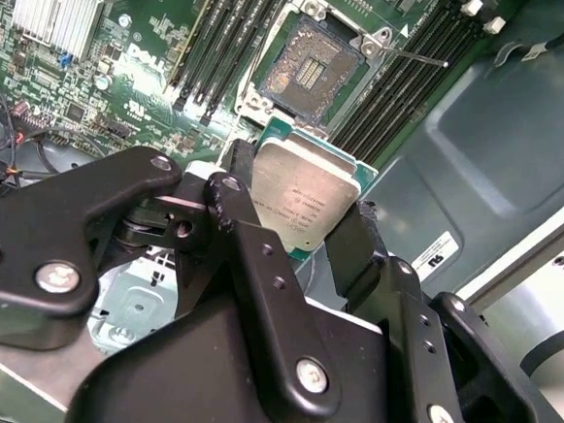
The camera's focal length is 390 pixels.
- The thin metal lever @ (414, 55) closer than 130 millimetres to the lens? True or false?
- False
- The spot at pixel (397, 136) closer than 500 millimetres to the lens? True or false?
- True
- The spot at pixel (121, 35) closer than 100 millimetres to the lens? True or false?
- False
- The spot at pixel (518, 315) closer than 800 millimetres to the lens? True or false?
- True
